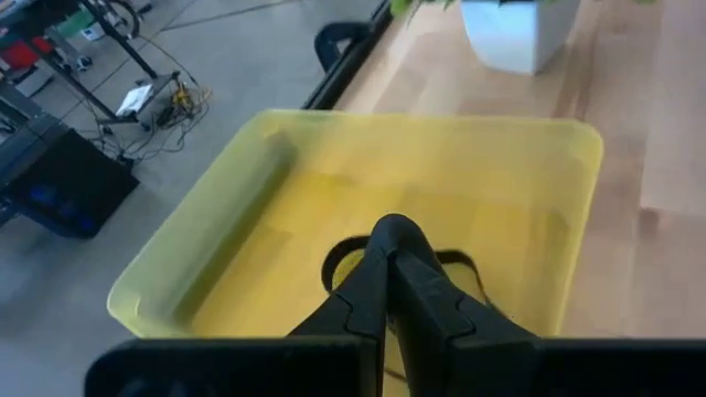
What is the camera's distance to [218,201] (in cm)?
28.5

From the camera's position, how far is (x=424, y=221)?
250 millimetres

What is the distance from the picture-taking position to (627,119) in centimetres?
23.5

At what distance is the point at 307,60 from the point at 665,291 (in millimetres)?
2340

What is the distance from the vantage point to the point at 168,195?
6.324 ft

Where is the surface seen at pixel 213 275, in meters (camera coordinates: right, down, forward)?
(-0.116, 0.059, 0.288)

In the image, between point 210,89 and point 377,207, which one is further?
point 210,89

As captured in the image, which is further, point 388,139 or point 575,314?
point 388,139

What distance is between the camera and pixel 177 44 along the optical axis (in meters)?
3.413

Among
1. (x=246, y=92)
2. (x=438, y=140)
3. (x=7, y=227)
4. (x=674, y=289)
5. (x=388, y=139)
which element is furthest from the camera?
(x=7, y=227)

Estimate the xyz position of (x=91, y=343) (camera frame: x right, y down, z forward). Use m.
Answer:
(-1.137, 0.608, 1.515)

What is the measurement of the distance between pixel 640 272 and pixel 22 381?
2.229 m

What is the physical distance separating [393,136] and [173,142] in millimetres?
2373

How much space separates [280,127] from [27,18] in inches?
117.64

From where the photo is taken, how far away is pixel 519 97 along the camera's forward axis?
285 millimetres

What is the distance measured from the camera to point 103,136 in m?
2.650

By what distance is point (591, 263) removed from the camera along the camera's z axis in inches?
7.53
